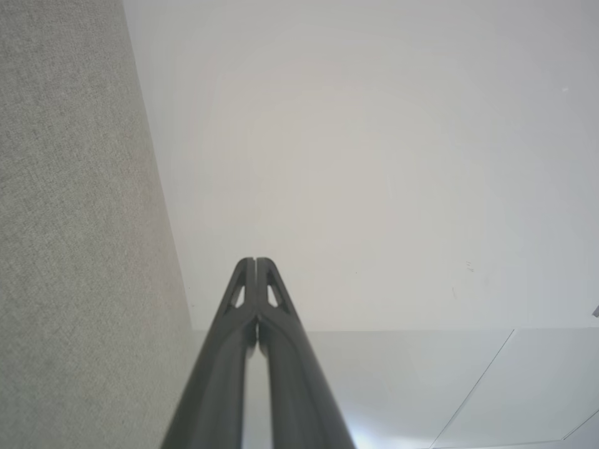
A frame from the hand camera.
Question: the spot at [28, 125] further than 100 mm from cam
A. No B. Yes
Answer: B

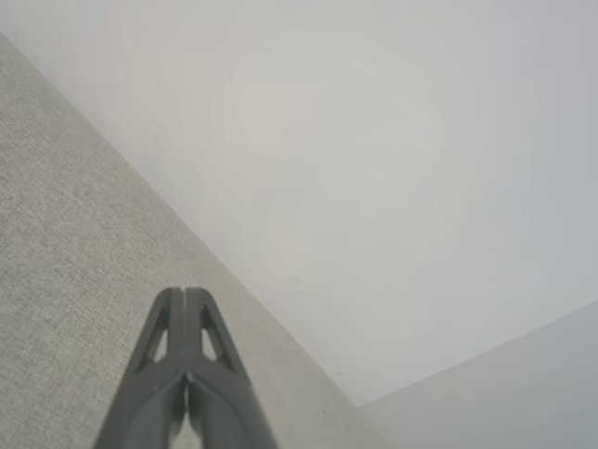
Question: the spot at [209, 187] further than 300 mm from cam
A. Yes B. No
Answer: A

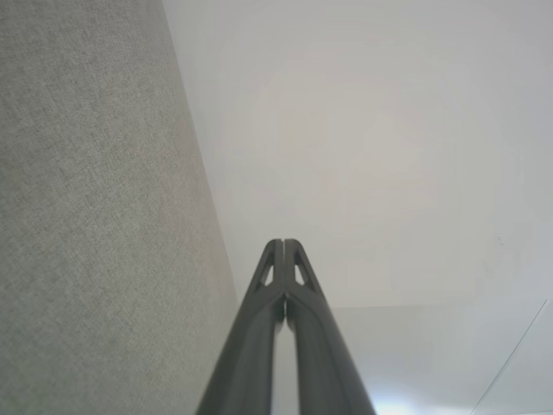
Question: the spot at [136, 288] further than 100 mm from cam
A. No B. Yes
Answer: B

